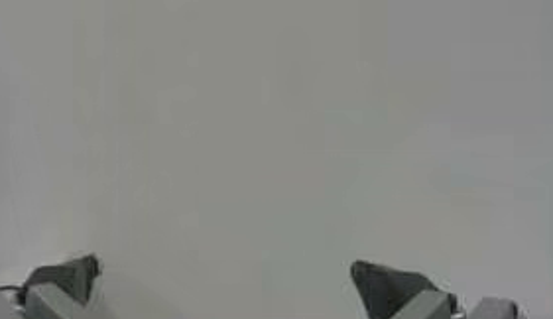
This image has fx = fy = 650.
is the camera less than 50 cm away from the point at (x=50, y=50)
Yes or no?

No

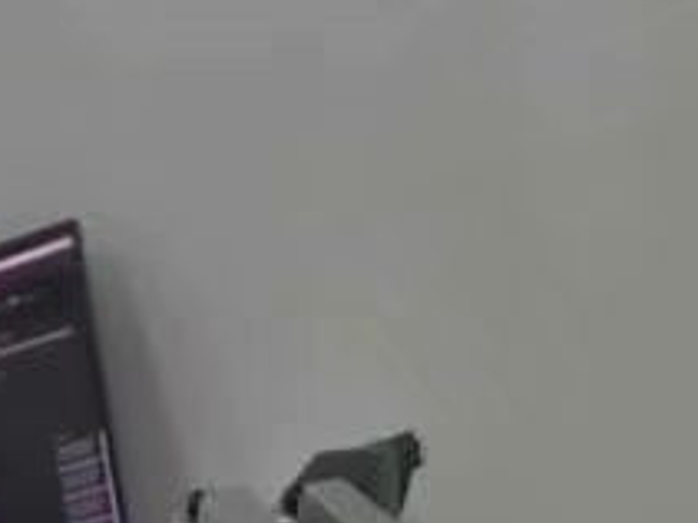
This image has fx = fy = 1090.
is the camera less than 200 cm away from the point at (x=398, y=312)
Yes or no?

Yes

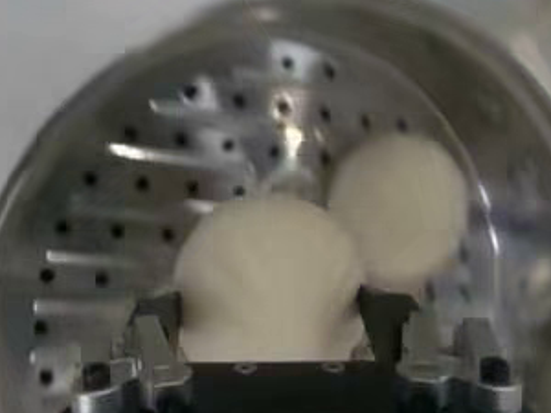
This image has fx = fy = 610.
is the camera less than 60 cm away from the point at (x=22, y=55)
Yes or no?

Yes

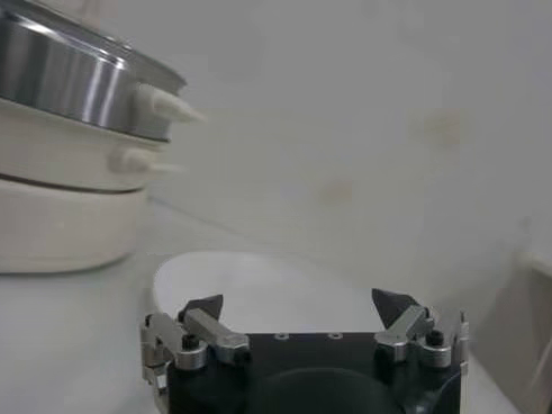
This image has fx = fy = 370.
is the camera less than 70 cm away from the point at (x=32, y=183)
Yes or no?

Yes

